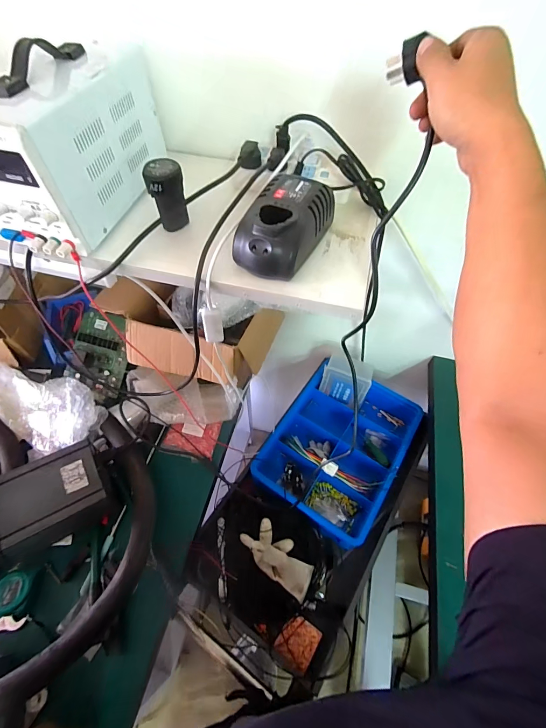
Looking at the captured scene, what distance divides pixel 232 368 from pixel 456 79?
21.72 inches

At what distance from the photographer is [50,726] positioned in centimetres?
48.1

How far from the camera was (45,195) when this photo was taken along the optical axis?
357mm

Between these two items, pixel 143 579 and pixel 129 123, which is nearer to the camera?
pixel 129 123

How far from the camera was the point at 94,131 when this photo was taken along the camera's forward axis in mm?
394

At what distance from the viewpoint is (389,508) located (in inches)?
30.62

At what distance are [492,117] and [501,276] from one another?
0.126 meters

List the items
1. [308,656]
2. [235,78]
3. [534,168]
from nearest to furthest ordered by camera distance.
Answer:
1. [534,168]
2. [235,78]
3. [308,656]

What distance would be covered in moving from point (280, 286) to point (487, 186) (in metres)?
0.226

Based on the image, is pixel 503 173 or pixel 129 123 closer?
pixel 503 173

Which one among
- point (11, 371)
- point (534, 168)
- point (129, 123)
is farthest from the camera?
point (11, 371)

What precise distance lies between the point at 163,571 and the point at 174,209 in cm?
60.5

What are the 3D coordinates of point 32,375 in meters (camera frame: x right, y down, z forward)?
(-0.597, 0.029, 0.813)

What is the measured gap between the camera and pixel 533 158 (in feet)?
0.791

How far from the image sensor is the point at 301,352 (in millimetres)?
1018

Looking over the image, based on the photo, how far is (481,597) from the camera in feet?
0.643

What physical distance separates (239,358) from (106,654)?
552mm

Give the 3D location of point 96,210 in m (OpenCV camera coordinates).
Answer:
(-0.228, -0.199, 0.425)

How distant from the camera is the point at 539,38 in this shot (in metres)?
1.006

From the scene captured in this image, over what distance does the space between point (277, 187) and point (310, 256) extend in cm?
9.6

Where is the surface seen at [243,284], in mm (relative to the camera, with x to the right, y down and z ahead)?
(-38, -102, 422)

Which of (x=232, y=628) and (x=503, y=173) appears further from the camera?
(x=232, y=628)

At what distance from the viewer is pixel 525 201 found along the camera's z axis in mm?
238
